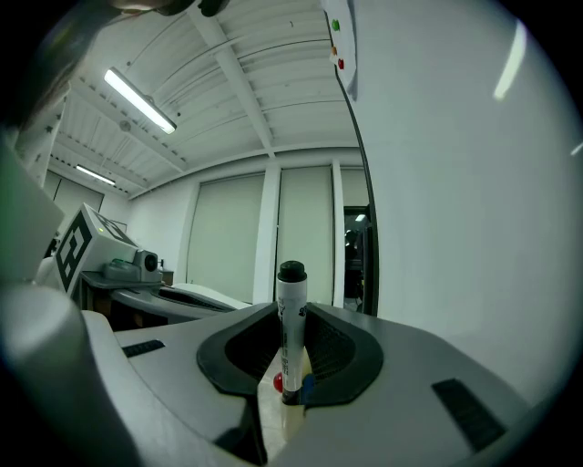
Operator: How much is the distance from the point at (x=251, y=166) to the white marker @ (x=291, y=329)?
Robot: 2.308 meters
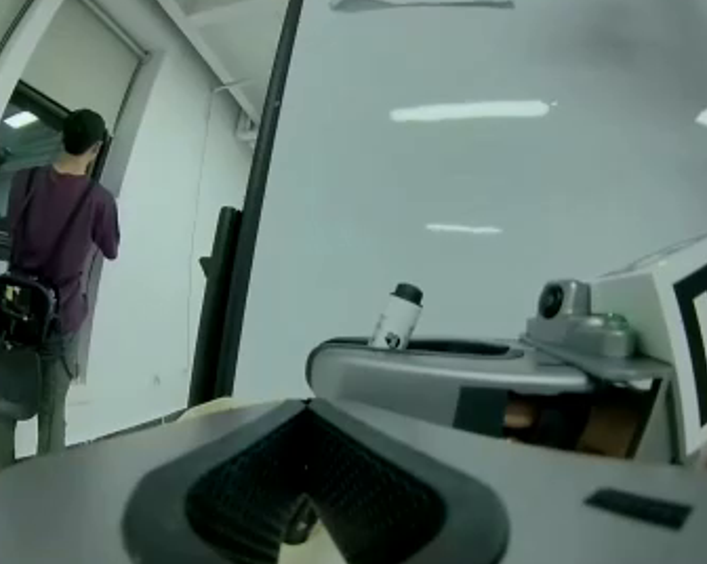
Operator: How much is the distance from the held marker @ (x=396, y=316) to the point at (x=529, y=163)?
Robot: 0.181 meters
